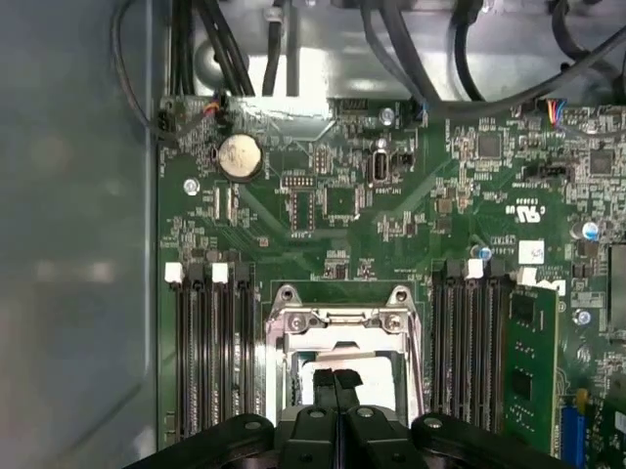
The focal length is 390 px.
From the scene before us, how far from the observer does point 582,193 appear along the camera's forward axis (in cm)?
19.4

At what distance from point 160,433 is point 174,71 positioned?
0.595ft

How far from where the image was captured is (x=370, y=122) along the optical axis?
190mm

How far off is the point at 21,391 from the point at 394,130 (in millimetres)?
174

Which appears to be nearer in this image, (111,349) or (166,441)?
(111,349)

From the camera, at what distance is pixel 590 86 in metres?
0.207

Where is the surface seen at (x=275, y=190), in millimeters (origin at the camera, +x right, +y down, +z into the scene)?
(-17, -24, 189)

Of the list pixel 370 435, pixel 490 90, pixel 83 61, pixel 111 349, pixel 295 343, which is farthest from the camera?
pixel 490 90

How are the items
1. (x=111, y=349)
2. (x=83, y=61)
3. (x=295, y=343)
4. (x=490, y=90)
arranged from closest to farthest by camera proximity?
1. (x=83, y=61)
2. (x=111, y=349)
3. (x=295, y=343)
4. (x=490, y=90)

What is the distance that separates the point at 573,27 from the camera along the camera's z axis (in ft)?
0.682

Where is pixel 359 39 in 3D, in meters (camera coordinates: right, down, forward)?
(0.026, -0.105, 0.203)

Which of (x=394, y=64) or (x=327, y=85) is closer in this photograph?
(x=394, y=64)

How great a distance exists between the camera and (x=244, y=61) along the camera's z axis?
8.00 inches

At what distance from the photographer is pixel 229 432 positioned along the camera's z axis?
0.334 ft

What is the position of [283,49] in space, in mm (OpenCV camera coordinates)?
(-14, -100, 203)

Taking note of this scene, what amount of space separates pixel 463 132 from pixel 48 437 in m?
0.204

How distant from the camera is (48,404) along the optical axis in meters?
0.109

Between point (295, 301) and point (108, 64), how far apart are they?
125 millimetres

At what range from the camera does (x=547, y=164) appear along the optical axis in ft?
0.624

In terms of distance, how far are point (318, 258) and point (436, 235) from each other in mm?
60

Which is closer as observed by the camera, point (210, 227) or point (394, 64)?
point (394, 64)

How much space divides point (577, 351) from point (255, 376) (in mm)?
162

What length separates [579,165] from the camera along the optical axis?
194mm
